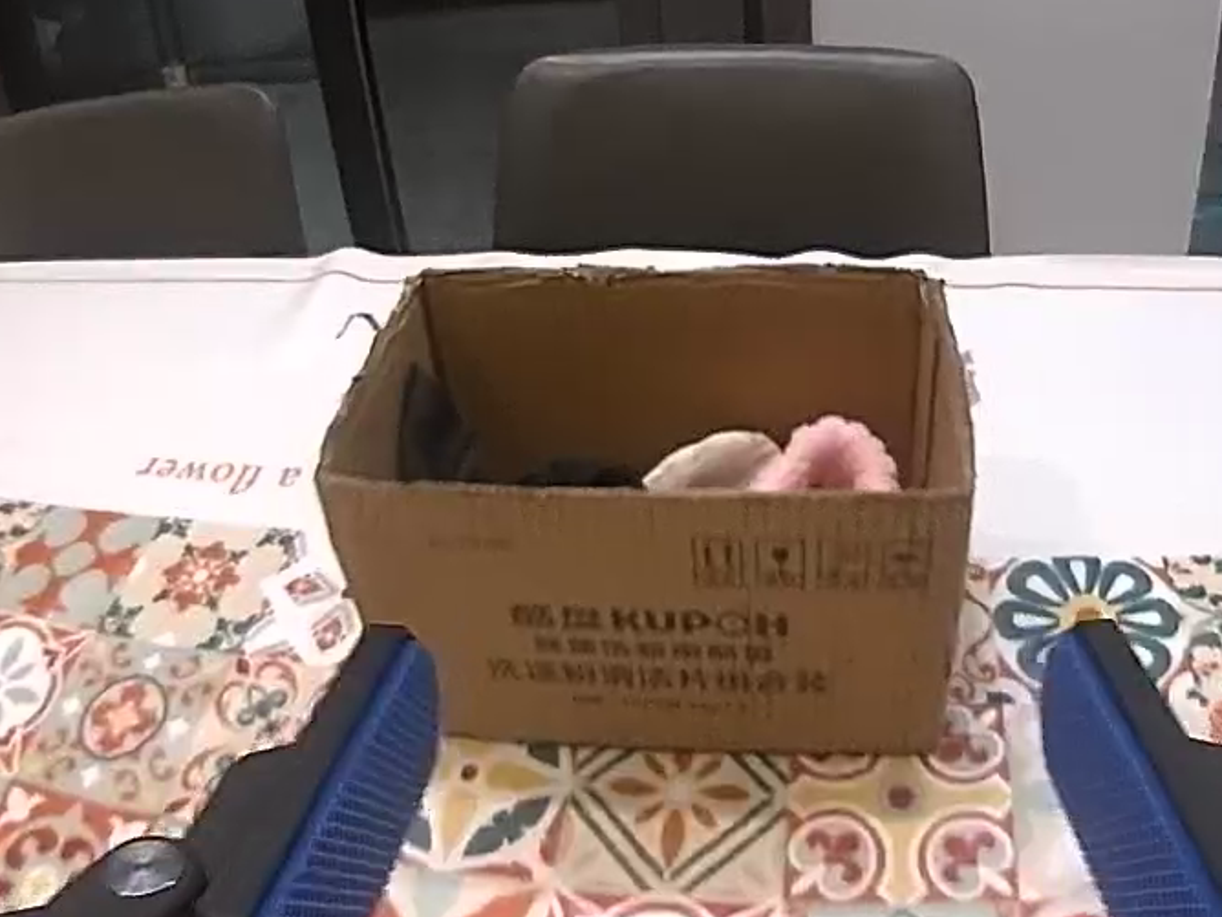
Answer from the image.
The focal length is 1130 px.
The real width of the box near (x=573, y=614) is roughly 226 mm.
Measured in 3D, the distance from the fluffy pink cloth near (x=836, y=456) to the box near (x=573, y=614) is 130 mm.
